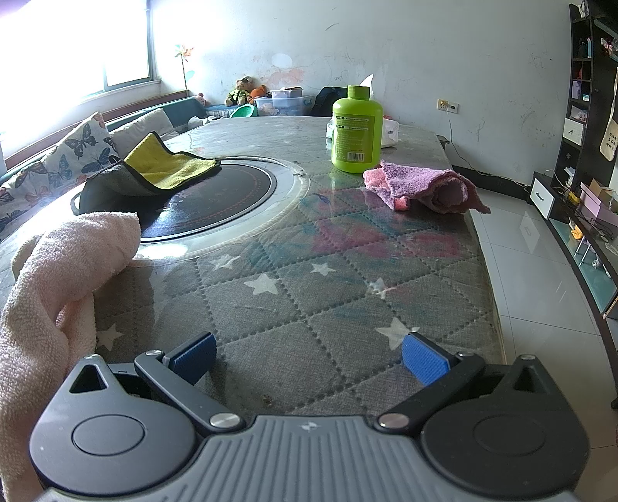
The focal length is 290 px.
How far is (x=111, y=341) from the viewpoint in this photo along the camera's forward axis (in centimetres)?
15.8

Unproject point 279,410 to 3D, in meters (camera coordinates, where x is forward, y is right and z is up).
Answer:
(0.129, -0.015, -0.070)

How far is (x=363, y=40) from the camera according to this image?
5.848 feet

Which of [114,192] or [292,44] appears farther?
[292,44]

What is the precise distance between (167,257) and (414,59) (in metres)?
2.44

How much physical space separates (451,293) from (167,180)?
411 millimetres

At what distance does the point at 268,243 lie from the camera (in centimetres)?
24.6

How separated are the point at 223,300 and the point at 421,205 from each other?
0.761ft

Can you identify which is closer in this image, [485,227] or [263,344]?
[263,344]

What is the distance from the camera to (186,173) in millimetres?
416

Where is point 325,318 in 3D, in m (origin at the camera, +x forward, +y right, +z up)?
(0.178, 0.010, -0.032)

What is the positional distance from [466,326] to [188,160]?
493mm

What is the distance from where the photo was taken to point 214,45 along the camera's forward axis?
2096mm

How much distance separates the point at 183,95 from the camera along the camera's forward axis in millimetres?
2462

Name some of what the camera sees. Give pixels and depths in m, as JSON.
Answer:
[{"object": "tiled floor", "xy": [540, 270], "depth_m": 1.307}, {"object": "round black cooktop", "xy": [216, 201], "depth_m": 0.326}, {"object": "opaque green bottle", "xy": [357, 129], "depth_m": 0.335}, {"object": "pink-purple cloth", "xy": [424, 187], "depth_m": 0.258}]

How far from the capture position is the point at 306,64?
2.05 m

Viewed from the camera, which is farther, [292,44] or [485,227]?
[292,44]

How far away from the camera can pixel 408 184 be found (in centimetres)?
27.3
